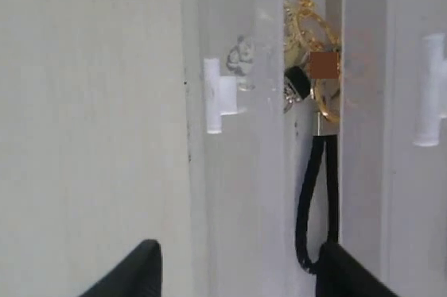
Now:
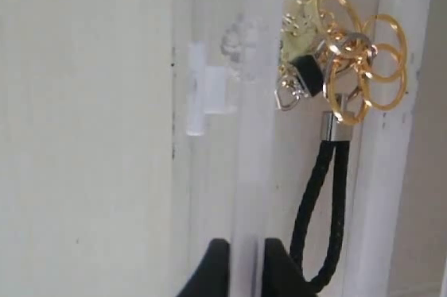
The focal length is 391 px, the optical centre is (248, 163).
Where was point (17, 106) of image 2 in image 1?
out of view
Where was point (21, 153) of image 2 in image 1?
out of view
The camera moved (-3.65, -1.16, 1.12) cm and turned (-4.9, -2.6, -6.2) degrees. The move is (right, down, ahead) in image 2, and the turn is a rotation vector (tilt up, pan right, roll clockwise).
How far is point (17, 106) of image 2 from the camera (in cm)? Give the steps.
Same point in image 1: out of view, so can't triangulate
Estimated depth ≈ 13.1 cm
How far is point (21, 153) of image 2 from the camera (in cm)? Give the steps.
Same point in image 1: out of view, so can't triangulate
Estimated depth ≈ 13.5 cm
